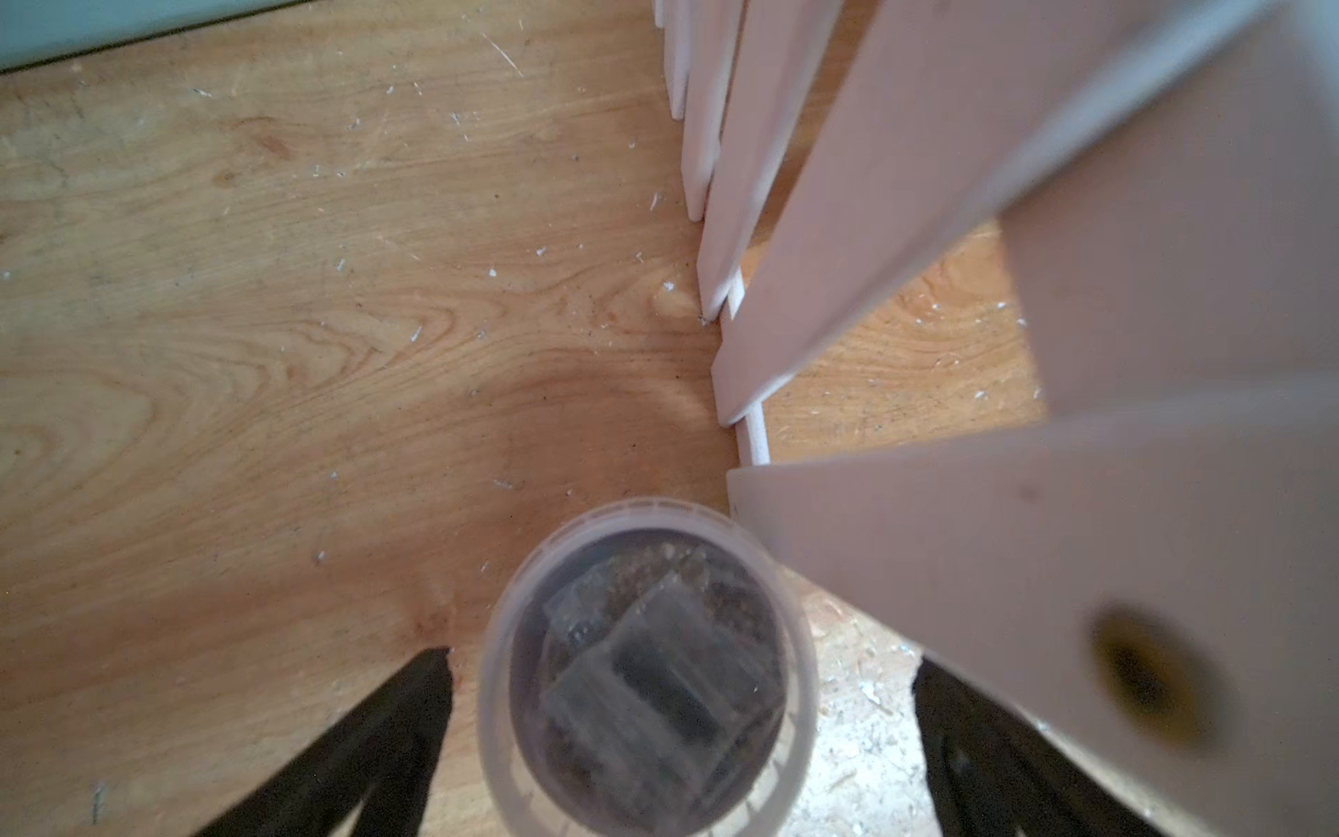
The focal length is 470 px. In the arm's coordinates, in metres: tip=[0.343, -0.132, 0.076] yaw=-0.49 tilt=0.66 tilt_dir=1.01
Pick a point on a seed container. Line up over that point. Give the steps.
Seed container: pixel (649, 674)
Going straight down, the gripper lands at: (677, 666)
Error right in the image ≈ -0.006 m
Error up in the image ≈ -0.002 m
Image right, in the arm's axes = (cos(yaw), sin(yaw)) = (cos(-0.49), sin(-0.49)) = (0.882, -0.471)
Image up, in the arm's axes = (-sin(yaw), cos(yaw)) = (0.471, 0.882)
Move = error right × image right + error up × image up = -0.006 × (0.882, -0.471) + (-0.002) × (0.471, 0.882) = (-0.006, 0.001) m
New position = tip + move = (0.343, -0.132) + (-0.006, 0.001) = (0.337, -0.131) m
Length of the move = √((-0.006)² + 0.001²) = 0.006 m
Lined up before moving (within 0.02 m)? 0.006 < 0.02, so yes
